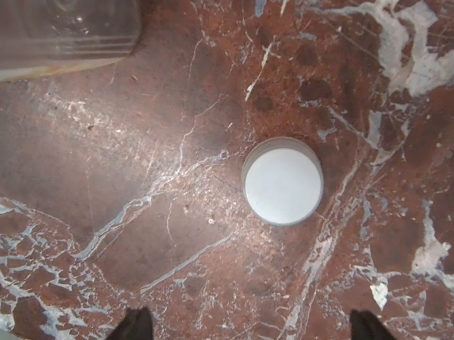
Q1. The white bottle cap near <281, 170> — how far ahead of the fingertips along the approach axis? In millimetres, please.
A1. 69

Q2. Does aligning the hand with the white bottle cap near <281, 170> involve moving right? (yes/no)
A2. Yes

